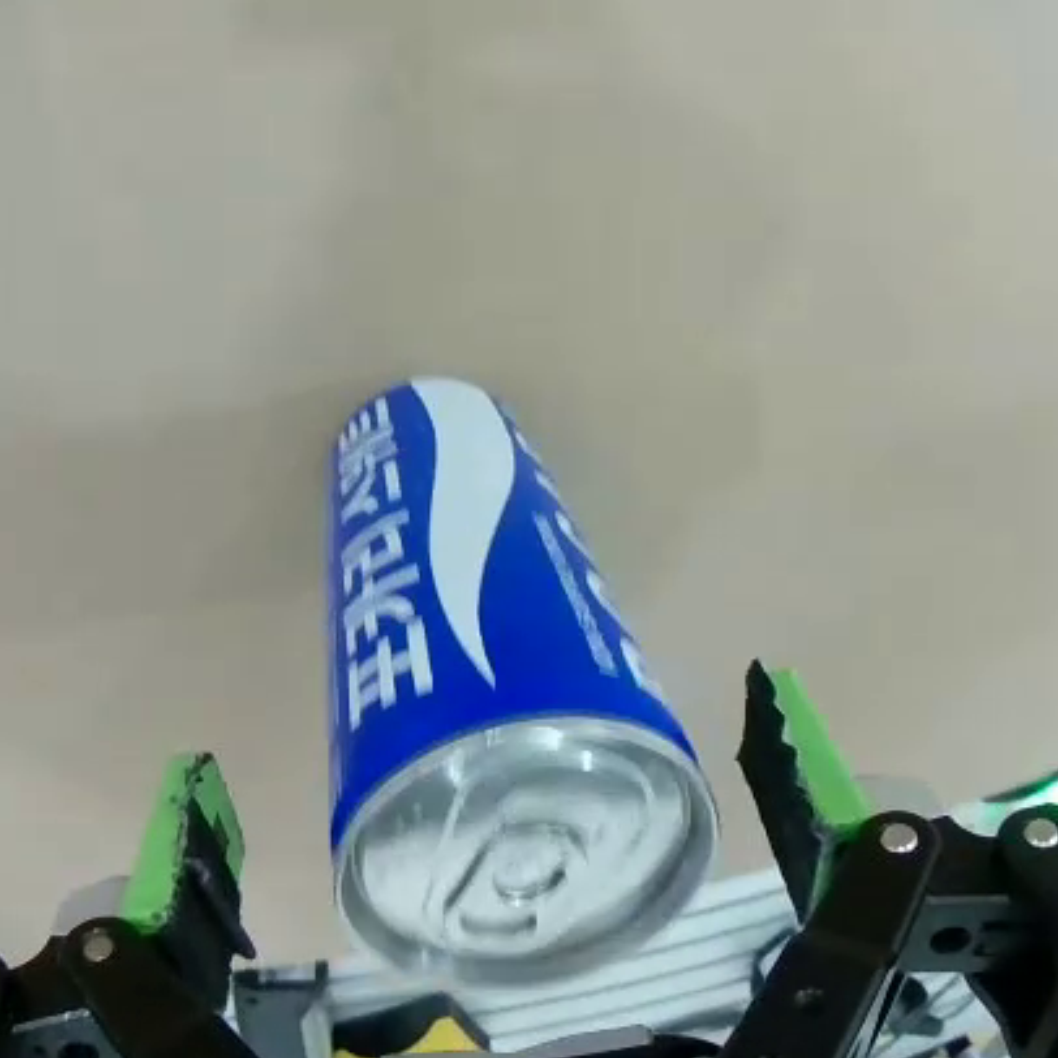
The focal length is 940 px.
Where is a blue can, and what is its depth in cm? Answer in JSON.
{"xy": [522, 827], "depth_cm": 11.0}
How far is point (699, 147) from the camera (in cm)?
20.6
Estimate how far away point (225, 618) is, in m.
0.242
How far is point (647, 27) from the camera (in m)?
0.194
